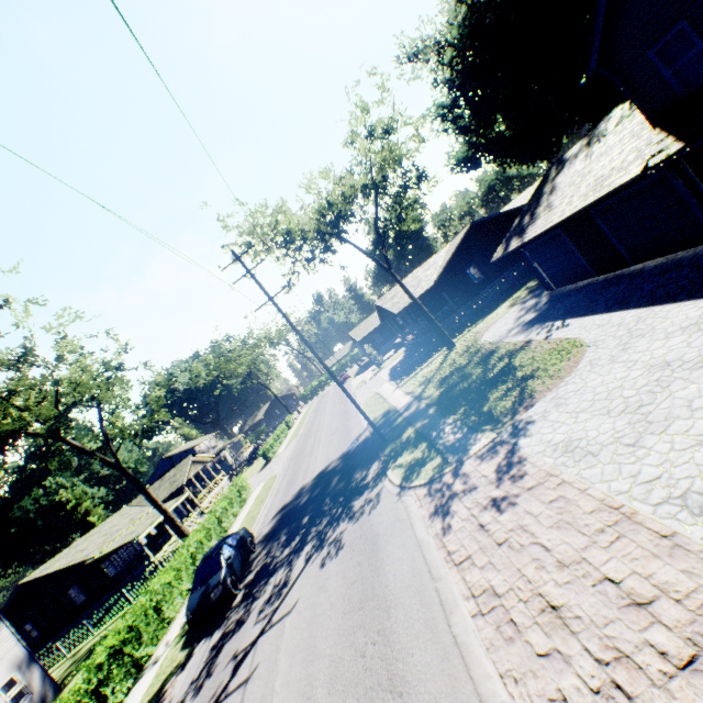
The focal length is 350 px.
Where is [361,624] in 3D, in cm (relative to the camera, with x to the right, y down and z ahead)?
(23, 595, 766)

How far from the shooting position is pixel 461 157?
4297 cm

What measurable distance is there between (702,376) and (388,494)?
29.4 ft

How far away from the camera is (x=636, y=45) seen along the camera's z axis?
10000 mm

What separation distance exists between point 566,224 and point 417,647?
1751 cm

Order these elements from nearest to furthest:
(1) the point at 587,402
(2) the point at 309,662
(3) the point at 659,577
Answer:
(3) the point at 659,577 < (2) the point at 309,662 < (1) the point at 587,402

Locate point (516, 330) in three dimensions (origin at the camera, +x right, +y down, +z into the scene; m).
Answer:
(8.76, -1.13, 18.62)

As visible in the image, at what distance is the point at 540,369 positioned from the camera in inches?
484

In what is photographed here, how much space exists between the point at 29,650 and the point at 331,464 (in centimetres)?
1941

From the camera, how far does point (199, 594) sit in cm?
1364

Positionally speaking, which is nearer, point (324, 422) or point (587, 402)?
point (587, 402)

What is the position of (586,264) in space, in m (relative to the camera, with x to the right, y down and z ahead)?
(11.35, -4.23, 17.02)

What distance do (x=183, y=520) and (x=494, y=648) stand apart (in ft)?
145

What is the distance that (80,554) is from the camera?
32.5 meters

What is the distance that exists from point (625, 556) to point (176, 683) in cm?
1352

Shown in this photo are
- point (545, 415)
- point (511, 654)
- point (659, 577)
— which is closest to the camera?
point (659, 577)

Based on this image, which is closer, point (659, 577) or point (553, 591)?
point (659, 577)

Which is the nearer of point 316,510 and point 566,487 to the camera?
point 566,487

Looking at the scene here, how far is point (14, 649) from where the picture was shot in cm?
1912

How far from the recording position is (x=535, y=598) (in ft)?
17.9

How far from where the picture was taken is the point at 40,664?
19531 mm

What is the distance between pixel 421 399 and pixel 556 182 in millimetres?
13338

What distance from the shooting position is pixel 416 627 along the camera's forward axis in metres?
6.58
